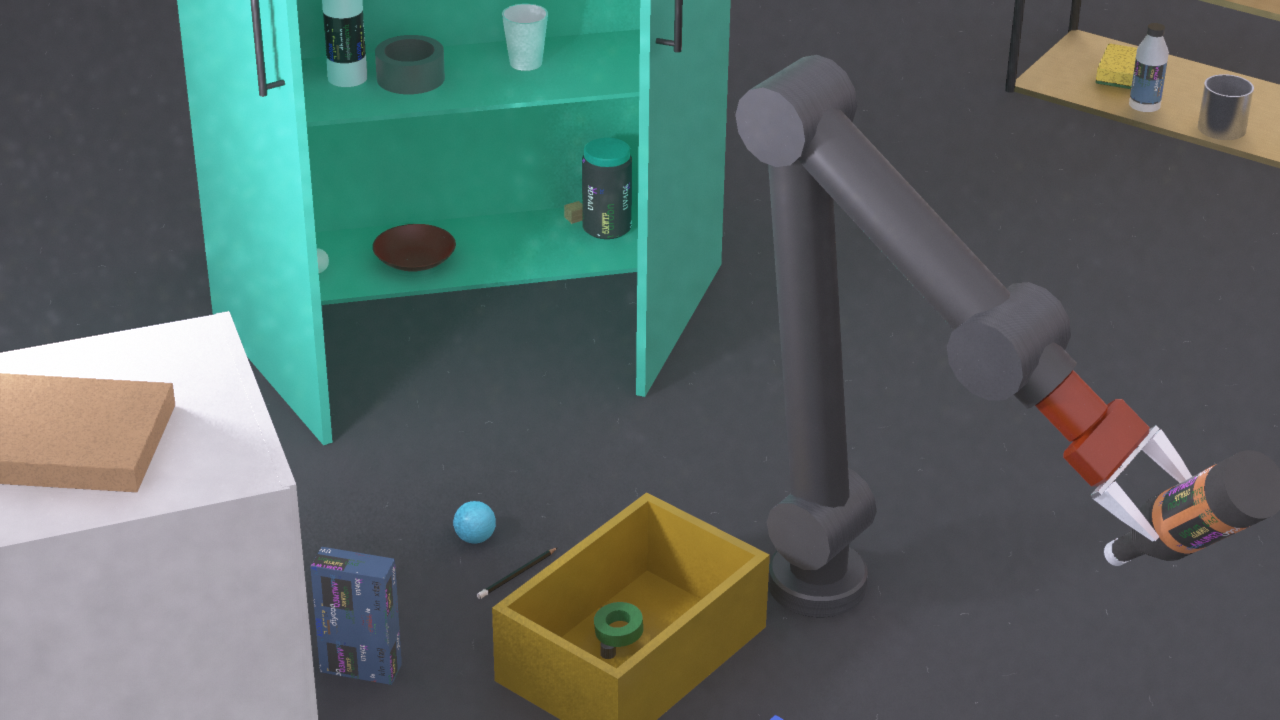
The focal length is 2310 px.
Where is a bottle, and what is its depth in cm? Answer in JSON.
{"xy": [1204, 509], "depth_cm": 249.7}
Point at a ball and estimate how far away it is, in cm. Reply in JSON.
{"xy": [474, 522], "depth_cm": 307.6}
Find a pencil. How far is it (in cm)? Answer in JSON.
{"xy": [515, 573], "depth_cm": 305.0}
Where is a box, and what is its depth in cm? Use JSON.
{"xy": [356, 615], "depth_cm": 282.7}
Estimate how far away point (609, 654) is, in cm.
291.5
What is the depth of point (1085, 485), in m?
3.232
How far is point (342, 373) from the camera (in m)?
3.440
